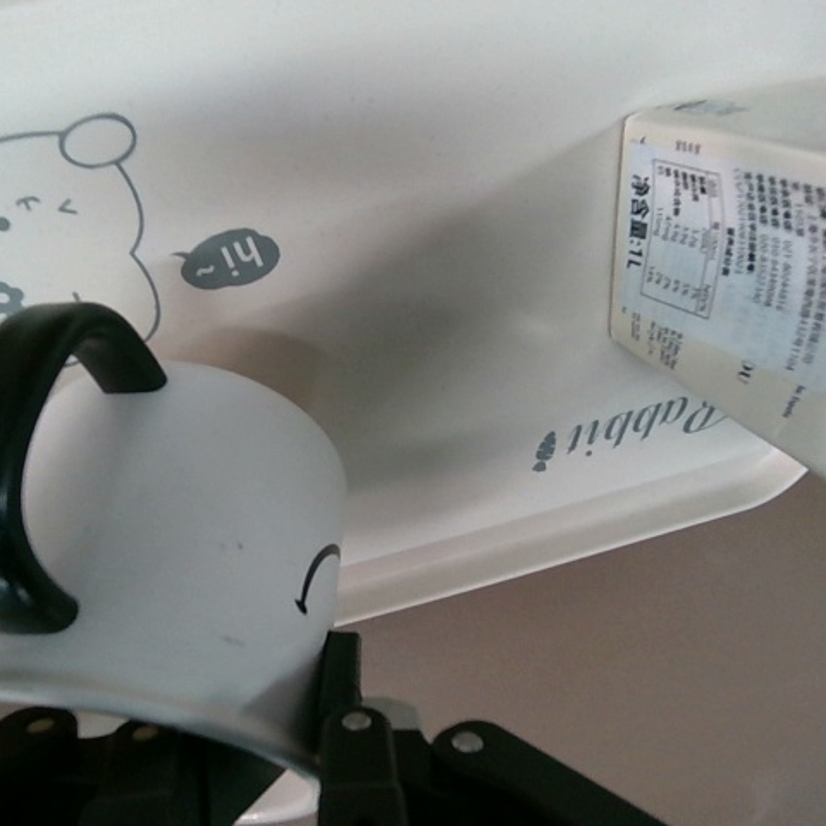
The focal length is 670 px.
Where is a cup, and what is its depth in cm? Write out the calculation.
Position in the image: (131, 534)
Edges: (87, 731), (134, 333)
Apparent size = √((134 − 87)² + (731 − 333)²) = 401 px
Physical size ≈ 7.5 cm
Distance from the camera = focal length × physical size / apparent size = 670 × 7.5 / 401 = 12.5 cm
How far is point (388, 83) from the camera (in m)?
0.175
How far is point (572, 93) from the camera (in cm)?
18.5
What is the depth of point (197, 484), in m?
0.136
